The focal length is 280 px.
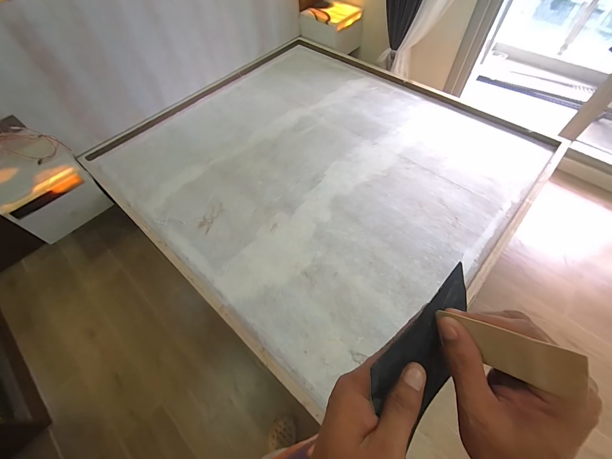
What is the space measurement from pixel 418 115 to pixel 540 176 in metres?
0.75

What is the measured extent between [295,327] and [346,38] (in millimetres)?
2481

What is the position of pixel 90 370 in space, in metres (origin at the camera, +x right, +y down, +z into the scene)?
(-1.101, 0.717, 1.416)

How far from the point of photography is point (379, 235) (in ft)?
4.31

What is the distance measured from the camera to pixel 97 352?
146.4cm

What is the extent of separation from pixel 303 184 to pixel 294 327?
28.88 inches

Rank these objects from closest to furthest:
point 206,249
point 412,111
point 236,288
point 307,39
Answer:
point 236,288
point 206,249
point 412,111
point 307,39

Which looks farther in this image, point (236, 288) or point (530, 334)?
point (236, 288)

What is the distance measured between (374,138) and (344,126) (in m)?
0.20

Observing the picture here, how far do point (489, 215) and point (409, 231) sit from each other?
41.9 cm

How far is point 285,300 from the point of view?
1154mm

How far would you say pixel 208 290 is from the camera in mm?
1173

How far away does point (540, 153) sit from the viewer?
1574 mm

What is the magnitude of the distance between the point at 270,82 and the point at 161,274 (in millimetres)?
1563

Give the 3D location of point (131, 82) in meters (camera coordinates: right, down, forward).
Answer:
(-1.056, -0.892, 1.679)

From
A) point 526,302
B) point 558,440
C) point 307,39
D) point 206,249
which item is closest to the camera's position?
point 558,440

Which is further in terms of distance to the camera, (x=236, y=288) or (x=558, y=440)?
(x=236, y=288)

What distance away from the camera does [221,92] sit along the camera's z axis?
2.01 metres

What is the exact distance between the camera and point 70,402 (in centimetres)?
132.6

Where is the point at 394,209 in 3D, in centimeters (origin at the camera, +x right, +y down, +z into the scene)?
(43.5, -9.8, 135.9)

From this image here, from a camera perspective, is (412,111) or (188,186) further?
(412,111)

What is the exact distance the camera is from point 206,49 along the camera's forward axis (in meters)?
1.96

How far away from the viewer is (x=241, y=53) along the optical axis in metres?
2.19
